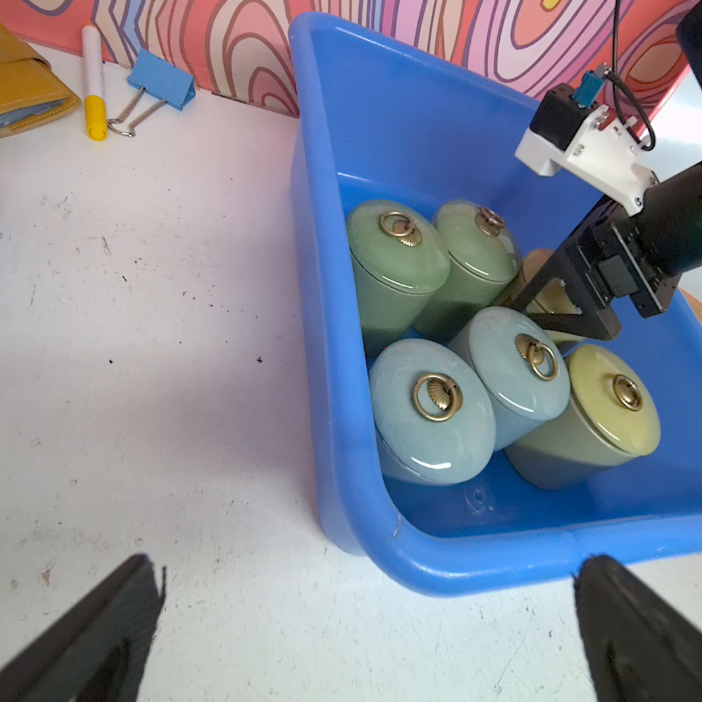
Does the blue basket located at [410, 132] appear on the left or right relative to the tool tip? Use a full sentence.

The blue basket located at [410, 132] lies to the gripper's right.

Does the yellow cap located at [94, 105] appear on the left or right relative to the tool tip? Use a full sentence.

The yellow cap located at [94, 105] lies to the gripper's left.

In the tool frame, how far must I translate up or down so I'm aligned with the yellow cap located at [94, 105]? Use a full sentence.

For the arm to point straight at the yellow cap located at [94, 105], its up/down shift in the gripper's frame is 7.9 cm up.

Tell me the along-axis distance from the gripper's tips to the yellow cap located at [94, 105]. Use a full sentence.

The approach-axis offset between the TCP and the yellow cap located at [94, 105] is 33.5 cm.

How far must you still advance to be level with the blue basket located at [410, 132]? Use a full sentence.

The forward offset of the blue basket located at [410, 132] from the gripper's fingertips along the approach axis is 40.9 cm.

